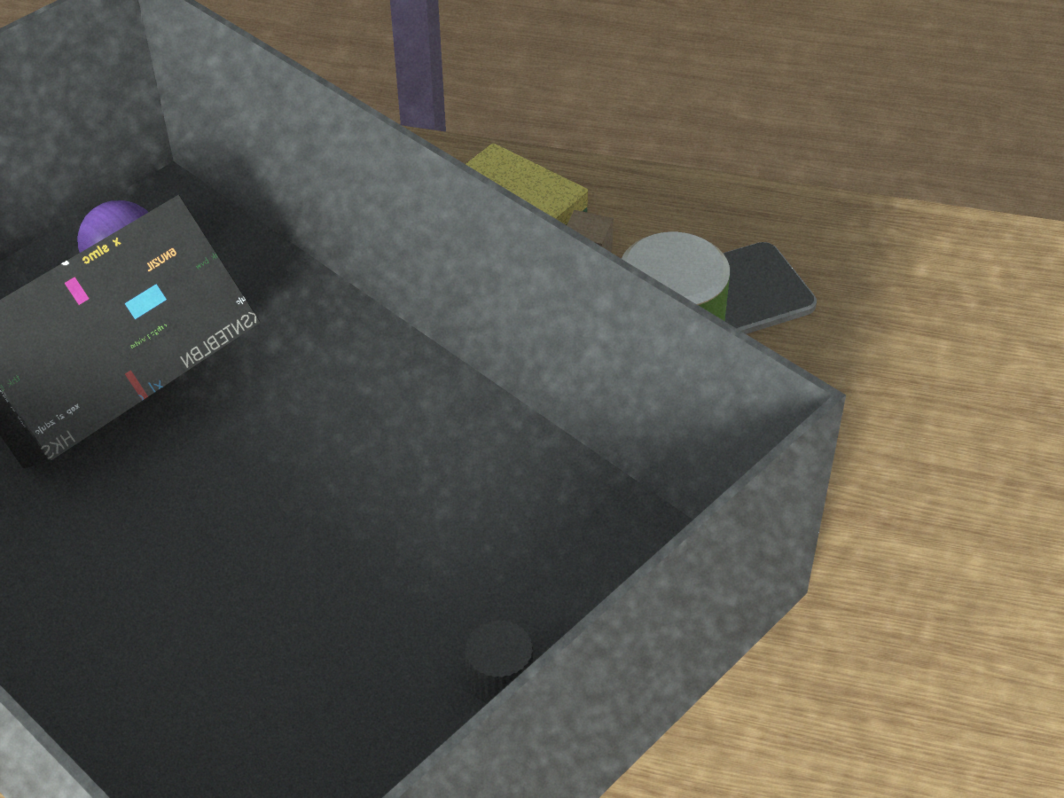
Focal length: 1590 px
**Question:** Please tell me whether the surface at (56,725) or the surface at (225,13) is farther from the camera. Reply in plain English.
**Answer:** I think the surface at (225,13).

**Question:** Which object lies further away from the lens, the surface at (557,371) or the surface at (702,12)? Reply in plain English.
**Answer:** The farther one is the surface at (702,12).

**Question:** Distance, the box at (112,330) to the surface at (173,616)? In centimetres, please. Reply in plain English.
**Answer:** Approximately 18.3 cm.

**Question:** I want to know how far the box at (112,330) is from the camera. In centimetres, please. Reply in plain English.
**Answer:** 97.7 cm or so.

**Question:** What's the distance to the surface at (121,301) from the camera position? In centimetres, please. Reply in plain English.
**Answer:** Looks like 98.3 cm.

**Question:** What's the length of the vector from the surface at (225,13) to the surface at (277,73)? In centimetres, please. Reply in plain English.
**Answer:** It's about 205.3 cm.

**Question:** Depth of the surface at (173,616) from the viewer? In centimetres, please. Reply in plain English.
**Answer:** Approximately 92.6 cm.

**Question:** Depth estimate for the surface at (277,73), please. In centimetres, please. Reply in plain English.
**Answer:** It's 103.1 cm away.

